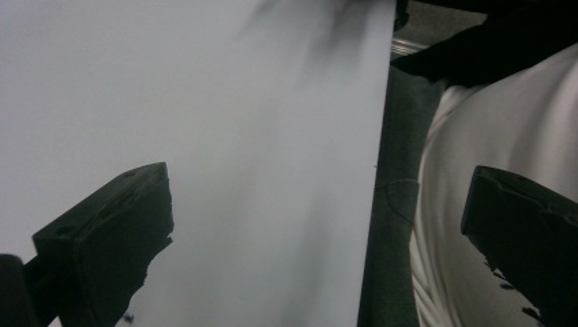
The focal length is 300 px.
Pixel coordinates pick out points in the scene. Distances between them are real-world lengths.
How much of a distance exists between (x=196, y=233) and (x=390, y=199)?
6.06 inches

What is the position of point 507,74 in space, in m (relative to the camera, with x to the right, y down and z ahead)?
(0.228, -0.094, 0.307)

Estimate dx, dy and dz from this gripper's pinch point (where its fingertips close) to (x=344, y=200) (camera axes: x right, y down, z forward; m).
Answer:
(0.033, 0.021, 0.116)

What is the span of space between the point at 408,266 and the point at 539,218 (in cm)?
16.3

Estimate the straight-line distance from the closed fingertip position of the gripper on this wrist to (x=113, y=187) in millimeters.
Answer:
67

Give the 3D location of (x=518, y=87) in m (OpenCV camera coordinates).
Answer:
(0.187, -0.062, 0.239)

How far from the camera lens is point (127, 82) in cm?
28.0

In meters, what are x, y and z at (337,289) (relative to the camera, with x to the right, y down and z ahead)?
(0.032, 0.084, 0.197)

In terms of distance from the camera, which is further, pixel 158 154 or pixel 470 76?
pixel 470 76

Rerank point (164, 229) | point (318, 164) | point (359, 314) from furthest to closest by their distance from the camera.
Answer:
point (318, 164), point (359, 314), point (164, 229)

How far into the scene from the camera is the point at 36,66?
0.28m

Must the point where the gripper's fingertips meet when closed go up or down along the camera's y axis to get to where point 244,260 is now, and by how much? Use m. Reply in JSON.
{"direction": "down", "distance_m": 0.059}

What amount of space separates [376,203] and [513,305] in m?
0.11

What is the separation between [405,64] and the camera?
36.9 cm

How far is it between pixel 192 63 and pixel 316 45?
0.13 meters

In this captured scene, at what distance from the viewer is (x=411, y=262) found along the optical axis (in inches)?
8.49

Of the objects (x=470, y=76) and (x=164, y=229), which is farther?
(x=470, y=76)

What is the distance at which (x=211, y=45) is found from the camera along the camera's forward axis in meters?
0.31

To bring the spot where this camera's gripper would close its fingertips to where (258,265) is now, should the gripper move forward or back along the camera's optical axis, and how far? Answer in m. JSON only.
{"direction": "forward", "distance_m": 0.088}

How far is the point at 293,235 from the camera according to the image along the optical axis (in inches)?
8.41

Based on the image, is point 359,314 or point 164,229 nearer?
point 164,229

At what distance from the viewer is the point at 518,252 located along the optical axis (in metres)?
0.07

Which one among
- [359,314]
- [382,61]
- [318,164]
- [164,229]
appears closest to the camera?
[164,229]

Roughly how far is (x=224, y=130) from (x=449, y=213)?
7.74 inches

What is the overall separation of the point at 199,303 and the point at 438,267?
0.591 ft

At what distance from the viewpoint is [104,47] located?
30.3 centimetres

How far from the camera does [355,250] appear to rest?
210 millimetres
